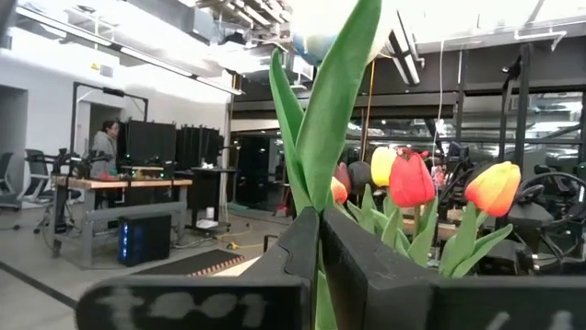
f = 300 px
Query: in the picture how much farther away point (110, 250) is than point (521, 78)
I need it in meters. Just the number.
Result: 1.67
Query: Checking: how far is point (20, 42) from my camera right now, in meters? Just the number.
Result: 4.04
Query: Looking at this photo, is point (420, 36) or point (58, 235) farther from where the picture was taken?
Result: point (420, 36)
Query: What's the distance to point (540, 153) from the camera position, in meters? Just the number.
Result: 3.59
